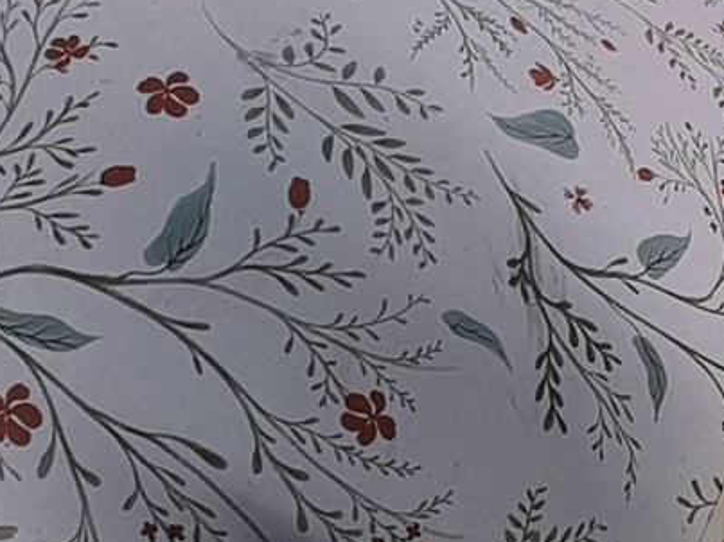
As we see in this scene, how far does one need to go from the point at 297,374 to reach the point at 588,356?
0.09 meters

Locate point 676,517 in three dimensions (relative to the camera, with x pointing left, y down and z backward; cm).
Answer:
(-9.9, 7.8, -16.5)

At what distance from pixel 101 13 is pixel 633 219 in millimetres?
188

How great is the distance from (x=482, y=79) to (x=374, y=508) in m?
0.14

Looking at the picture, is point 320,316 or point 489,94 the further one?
point 489,94

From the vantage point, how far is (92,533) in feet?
0.40

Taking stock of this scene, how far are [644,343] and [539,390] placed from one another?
0.04 meters

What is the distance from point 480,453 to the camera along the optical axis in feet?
0.51

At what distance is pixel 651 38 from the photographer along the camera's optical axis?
0.24m

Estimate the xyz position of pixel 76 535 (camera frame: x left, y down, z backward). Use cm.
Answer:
(6.6, 6.0, -12.0)

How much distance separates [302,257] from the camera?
15.9 cm

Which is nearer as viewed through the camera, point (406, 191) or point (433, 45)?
point (406, 191)

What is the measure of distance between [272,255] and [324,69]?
64 millimetres

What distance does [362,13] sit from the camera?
19.3cm

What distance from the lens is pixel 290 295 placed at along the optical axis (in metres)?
0.15

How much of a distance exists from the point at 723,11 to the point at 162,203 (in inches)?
11.95

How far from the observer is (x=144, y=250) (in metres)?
0.15

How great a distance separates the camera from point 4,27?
0.510 feet

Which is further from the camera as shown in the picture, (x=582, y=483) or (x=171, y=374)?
(x=582, y=483)

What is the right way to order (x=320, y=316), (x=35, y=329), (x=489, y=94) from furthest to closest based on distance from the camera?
(x=489, y=94), (x=320, y=316), (x=35, y=329)

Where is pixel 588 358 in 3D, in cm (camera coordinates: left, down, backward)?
(-6.8, 2.6, -17.4)

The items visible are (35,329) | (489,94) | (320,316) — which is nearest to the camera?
(35,329)

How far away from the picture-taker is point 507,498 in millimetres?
152
